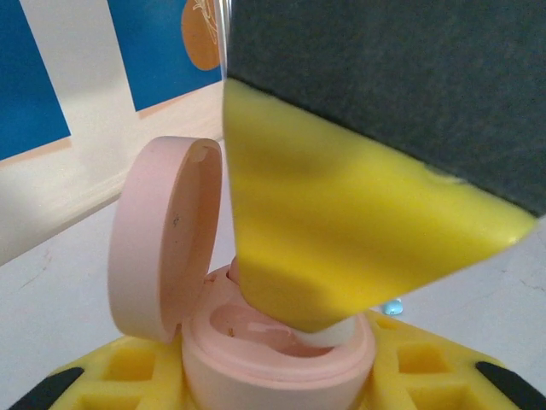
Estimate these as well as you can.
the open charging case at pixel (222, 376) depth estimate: 0.054 metres
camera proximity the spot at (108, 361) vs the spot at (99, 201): the spot at (108, 361)
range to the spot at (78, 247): 0.489 metres
